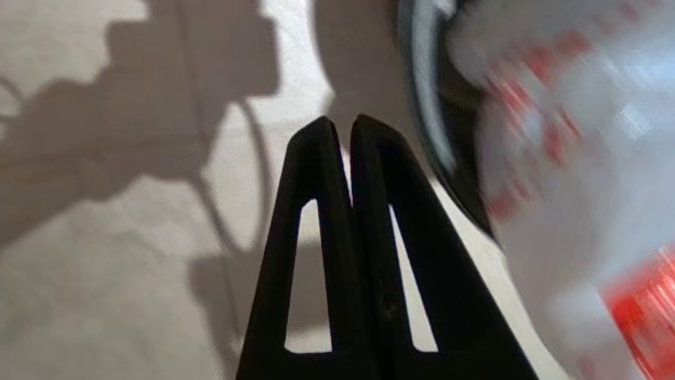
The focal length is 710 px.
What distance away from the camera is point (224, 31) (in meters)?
0.56

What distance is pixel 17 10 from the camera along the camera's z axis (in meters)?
0.55

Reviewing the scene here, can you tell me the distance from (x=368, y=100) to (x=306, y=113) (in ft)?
0.17

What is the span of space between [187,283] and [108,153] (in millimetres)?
137

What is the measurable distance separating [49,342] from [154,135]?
0.741ft

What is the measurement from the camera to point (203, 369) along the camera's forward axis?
0.66 meters

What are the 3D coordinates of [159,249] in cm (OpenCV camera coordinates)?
(-15.9, 5.3, 61.7)

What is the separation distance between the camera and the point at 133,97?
574 millimetres

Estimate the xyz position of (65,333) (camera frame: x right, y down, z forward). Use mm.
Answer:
(-253, 134, 636)

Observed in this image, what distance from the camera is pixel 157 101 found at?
1.888 ft

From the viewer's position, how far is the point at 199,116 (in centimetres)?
58.2

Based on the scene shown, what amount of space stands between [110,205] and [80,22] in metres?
0.16

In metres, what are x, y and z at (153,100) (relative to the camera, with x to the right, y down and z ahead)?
(-0.155, -0.075, 0.575)

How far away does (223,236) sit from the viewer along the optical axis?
61.7 cm

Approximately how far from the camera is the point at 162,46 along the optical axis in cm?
56.2

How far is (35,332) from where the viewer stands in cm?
63.4
